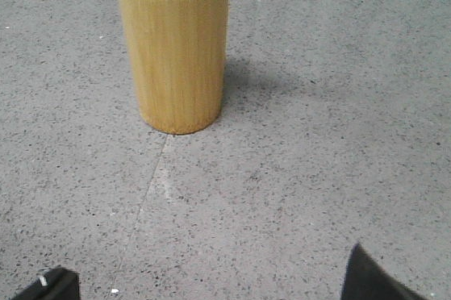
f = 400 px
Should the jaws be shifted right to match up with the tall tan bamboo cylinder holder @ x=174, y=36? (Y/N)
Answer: N
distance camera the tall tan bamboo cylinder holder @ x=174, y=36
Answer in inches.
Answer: 10.9 in
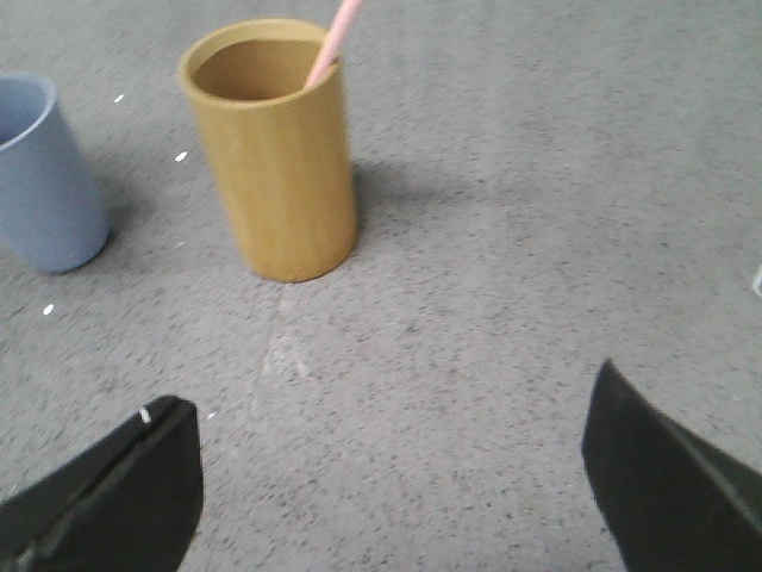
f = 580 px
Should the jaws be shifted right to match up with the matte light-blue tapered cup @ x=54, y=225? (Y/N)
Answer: N
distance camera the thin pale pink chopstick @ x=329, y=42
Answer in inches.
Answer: 11.2 in
